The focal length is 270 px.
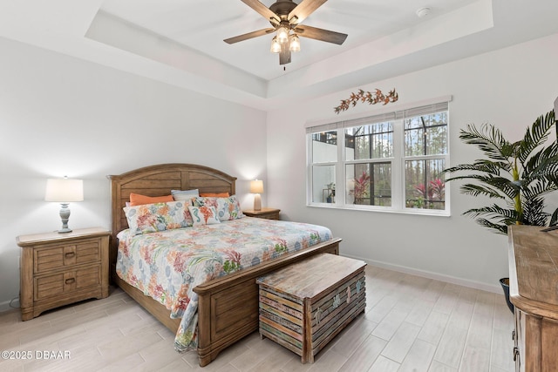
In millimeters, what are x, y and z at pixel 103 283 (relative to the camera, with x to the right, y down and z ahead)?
(-1868, 1038, 2824)

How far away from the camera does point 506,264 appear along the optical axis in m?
2.83

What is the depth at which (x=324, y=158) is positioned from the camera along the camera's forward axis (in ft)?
14.9

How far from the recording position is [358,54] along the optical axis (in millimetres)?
3316

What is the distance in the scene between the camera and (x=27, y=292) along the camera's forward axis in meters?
2.38

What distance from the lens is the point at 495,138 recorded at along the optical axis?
288cm

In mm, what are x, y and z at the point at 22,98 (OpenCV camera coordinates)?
(-2600, -883, 2689)

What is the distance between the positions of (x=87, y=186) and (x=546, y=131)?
4.51 meters

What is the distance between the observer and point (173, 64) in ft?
10.7

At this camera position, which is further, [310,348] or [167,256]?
[167,256]

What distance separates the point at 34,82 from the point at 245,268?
293 centimetres

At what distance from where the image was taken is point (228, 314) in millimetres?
1969

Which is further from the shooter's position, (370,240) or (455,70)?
(370,240)

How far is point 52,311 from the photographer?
257cm

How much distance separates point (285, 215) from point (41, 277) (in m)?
3.45

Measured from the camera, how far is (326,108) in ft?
14.2

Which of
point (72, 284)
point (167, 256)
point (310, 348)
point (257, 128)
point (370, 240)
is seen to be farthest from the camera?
point (257, 128)

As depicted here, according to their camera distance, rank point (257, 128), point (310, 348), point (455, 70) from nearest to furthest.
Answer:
point (310, 348) < point (455, 70) < point (257, 128)

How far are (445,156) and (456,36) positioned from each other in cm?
134

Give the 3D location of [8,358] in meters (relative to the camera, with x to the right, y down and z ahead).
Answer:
(-1.93, 1.23, 1.89)

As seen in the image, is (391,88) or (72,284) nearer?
(72,284)

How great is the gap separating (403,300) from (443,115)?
2277 millimetres

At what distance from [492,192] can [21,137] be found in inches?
181
